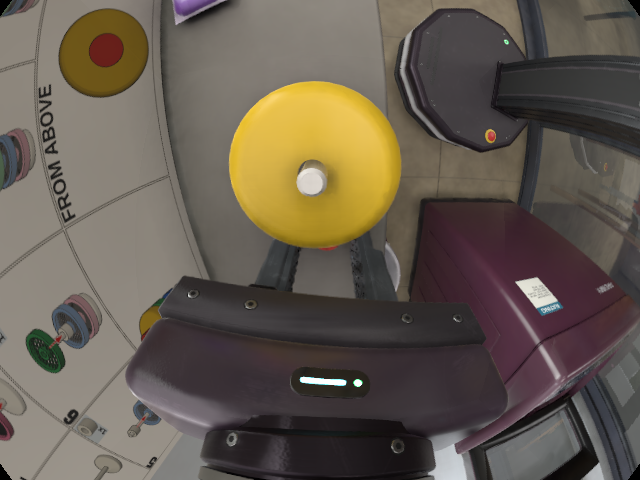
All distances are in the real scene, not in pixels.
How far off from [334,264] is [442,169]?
3.095 ft

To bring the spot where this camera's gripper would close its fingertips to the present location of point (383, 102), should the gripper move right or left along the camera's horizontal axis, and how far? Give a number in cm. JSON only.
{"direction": "right", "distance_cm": 3.6}

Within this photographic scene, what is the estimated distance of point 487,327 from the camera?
1.495 ft

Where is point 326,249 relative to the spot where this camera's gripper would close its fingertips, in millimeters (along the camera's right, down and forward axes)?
(0, 10, 5)

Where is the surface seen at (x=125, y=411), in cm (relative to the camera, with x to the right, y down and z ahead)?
(-14.7, 12.9, 9.9)

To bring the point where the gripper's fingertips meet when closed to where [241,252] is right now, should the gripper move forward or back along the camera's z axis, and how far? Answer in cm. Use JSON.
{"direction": "forward", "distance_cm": 2.4}

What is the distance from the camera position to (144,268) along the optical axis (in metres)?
0.132

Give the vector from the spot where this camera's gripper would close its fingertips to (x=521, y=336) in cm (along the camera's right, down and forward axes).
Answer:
(40.8, 20.1, 16.4)

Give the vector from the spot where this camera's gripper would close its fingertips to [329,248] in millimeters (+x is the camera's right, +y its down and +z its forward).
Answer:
(2, 9, 4)

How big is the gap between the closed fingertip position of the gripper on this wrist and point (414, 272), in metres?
1.028

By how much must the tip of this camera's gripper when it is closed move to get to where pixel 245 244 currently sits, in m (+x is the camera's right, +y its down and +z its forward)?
(-0.065, 0.007, 0.020)

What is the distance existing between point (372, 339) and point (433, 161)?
101.9cm

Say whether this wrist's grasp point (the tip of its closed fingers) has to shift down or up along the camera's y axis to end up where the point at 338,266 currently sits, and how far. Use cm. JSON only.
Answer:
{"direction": "down", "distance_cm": 2.5}

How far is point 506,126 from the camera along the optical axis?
55.7cm

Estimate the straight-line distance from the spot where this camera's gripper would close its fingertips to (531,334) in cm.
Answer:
47.1

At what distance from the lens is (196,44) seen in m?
0.108

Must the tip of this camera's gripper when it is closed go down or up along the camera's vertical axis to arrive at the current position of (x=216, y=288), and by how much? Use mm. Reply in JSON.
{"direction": "down", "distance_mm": 19}

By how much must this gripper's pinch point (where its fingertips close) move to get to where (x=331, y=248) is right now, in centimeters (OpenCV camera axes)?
(0.3, 0.9, 0.4)
